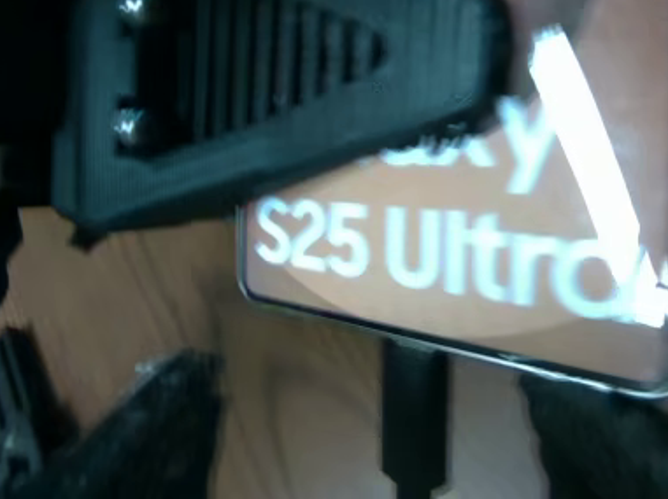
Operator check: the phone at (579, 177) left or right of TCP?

right

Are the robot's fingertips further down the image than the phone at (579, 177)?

yes

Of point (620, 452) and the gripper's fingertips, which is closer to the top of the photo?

the gripper's fingertips

